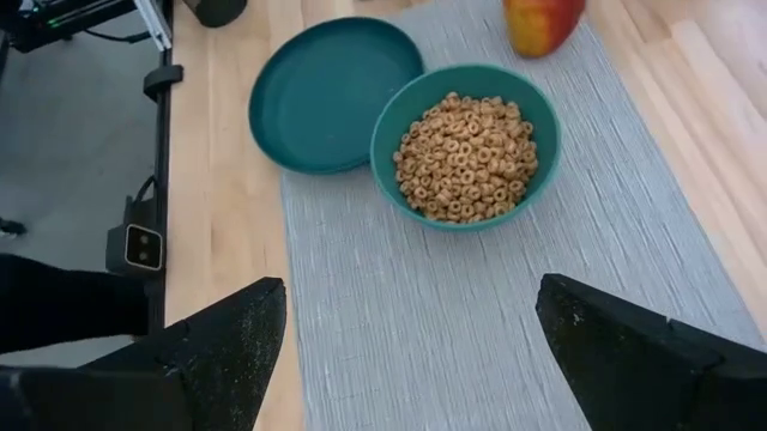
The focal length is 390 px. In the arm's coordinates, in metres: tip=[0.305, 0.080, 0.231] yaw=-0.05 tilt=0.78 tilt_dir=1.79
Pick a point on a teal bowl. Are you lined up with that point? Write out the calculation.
Teal bowl: pixel (481, 82)
Spot straight below the gripper: (465, 347)
Error right in the image ~ 0.033 m
Error up in the image ~ 0.220 m
Image right, in the arm's axes = (cos(yaw), sin(yaw)) = (cos(-0.05), sin(-0.05)) = (0.999, -0.050)
Image up, in the arm's axes = (-sin(yaw), cos(yaw)) = (0.050, 0.999)
Move = error right * image right + error up * image up = 0.033 * (0.999, -0.050) + 0.220 * (0.050, 0.999) = (0.044, 0.218) m
Goal = tip + move = (0.305, 0.080) + (0.044, 0.218) = (0.349, 0.298) m
Length of the move = sqrt(0.044**2 + 0.218**2) = 0.222 m
Lined up (within 0.02 m)? 0.222 >= 0.02, so no
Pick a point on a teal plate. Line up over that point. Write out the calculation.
Teal plate: pixel (331, 78)
Spot straight below the gripper: (465, 347)
Error right in the image ~ -0.130 m
Error up in the image ~ 0.299 m
Image right, in the arm's axes = (cos(yaw), sin(yaw)) = (cos(-0.05), sin(-0.05)) = (0.999, -0.050)
Image up, in the arm's axes = (-sin(yaw), cos(yaw)) = (0.050, 0.999)
Move = error right * image right + error up * image up = -0.130 * (0.999, -0.050) + 0.299 * (0.050, 0.999) = (-0.115, 0.305) m
Goal = tip + move = (0.305, 0.080) + (-0.115, 0.305) = (0.190, 0.385) m
Length of the move = sqrt((-0.115)**2 + 0.305**2) = 0.326 m
Already lined up (within 0.02 m)? 0.326 >= 0.02, so no
